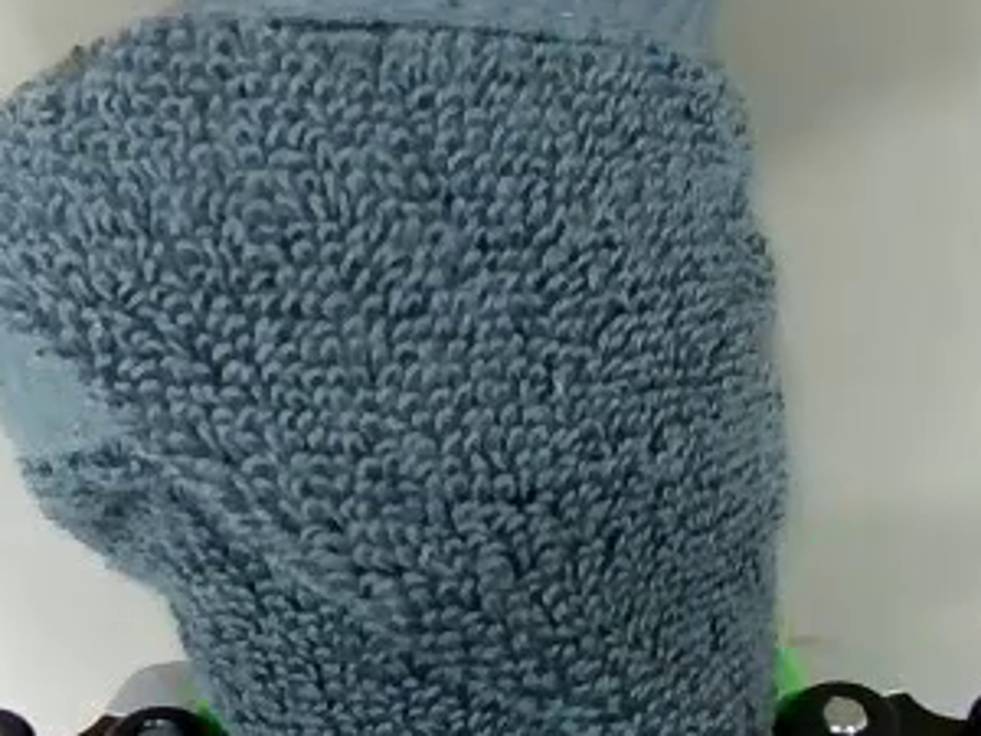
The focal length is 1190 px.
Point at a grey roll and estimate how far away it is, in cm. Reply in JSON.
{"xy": [400, 394], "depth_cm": 8.7}
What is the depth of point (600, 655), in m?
0.090
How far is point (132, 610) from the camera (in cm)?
17.7
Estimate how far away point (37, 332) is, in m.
0.086
